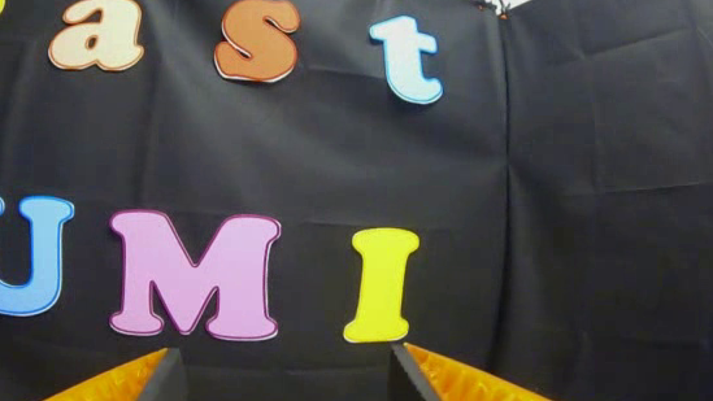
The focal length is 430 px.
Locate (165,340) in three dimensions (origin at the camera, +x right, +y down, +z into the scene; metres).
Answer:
(-0.404, 0.363, 0.804)

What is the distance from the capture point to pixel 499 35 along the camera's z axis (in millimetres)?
1223

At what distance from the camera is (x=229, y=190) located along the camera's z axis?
878mm

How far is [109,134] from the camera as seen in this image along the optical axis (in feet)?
2.594

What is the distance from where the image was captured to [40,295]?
0.698m

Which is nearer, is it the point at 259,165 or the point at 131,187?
the point at 131,187

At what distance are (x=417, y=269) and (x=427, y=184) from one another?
9.38 inches

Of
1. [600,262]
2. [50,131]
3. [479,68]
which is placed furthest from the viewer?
[479,68]

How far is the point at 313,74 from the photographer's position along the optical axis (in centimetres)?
98.2

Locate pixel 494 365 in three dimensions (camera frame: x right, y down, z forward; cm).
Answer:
(39.6, 51.8, 103.5)

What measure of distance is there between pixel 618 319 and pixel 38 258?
1.318m

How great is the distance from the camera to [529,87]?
3.722ft

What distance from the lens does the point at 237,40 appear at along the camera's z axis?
913 mm

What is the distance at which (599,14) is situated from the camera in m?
0.940

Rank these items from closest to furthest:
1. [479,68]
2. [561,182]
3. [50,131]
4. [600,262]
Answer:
[50,131] → [600,262] → [561,182] → [479,68]

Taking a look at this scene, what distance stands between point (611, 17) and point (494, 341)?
41.89 inches

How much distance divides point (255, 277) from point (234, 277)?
46 mm

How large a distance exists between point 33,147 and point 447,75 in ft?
3.581

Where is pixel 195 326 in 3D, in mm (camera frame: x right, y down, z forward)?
(-339, 321, 825)

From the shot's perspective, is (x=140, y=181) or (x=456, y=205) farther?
(x=456, y=205)

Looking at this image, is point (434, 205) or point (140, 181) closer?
point (140, 181)

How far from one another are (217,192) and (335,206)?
0.271 m

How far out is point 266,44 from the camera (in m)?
0.941
